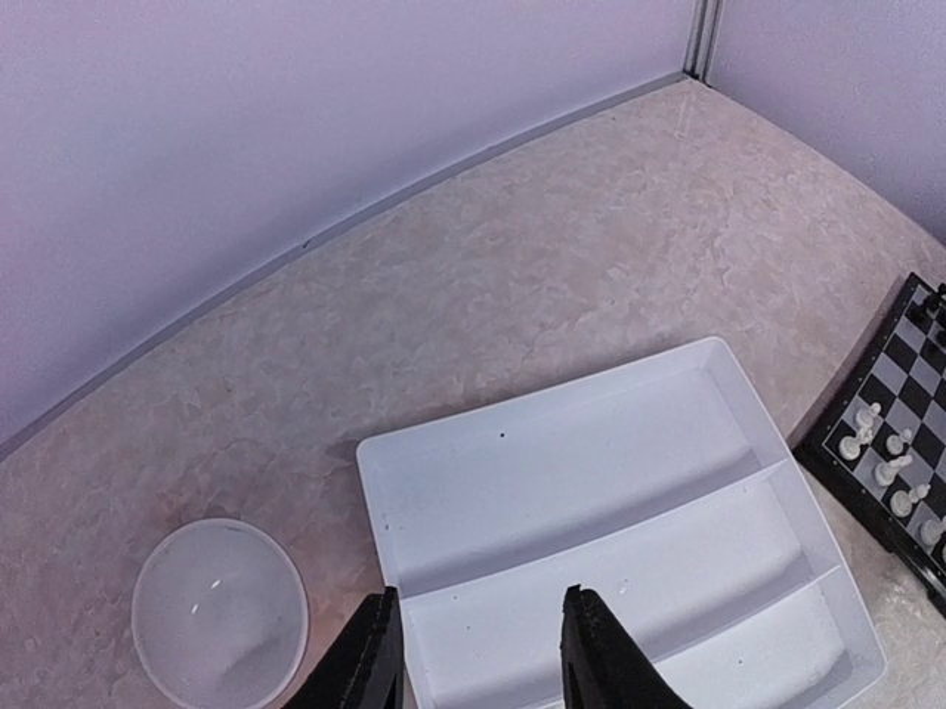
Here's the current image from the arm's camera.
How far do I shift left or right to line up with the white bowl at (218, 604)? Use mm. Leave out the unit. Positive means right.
-163
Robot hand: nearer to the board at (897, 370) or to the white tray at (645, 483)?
white tray
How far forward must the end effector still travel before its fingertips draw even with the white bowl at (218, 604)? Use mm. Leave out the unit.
118
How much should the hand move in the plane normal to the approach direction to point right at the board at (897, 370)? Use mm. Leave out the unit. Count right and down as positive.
[360, 75]
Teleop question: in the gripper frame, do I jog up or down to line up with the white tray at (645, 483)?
down
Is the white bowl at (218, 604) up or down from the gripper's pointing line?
down
